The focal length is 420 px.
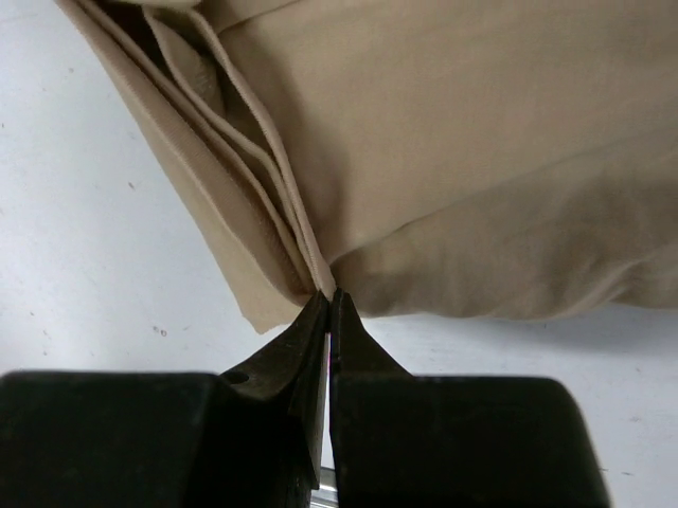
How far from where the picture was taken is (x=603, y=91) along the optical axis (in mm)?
98

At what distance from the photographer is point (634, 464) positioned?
14.8cm

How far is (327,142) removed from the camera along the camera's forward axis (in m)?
0.135

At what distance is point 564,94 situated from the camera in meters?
0.102

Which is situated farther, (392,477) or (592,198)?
(592,198)

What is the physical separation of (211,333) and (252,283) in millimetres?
60

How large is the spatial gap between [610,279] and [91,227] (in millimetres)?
225

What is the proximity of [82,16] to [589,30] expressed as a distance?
0.480ft

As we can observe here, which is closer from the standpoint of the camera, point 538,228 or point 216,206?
point 538,228

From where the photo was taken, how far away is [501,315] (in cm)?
13.2

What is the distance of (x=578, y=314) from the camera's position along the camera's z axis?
5.24 inches

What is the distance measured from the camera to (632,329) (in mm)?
128

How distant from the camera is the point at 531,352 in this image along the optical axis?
0.146 m

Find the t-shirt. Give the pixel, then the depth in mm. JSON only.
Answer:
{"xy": [456, 139], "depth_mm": 117}

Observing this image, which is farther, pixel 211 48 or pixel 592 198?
pixel 211 48

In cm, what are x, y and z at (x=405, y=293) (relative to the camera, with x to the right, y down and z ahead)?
(2.0, 1.4, 14.4)

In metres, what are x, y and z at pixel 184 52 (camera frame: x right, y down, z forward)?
(-0.052, -0.064, 0.132)

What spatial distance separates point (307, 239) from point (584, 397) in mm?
112
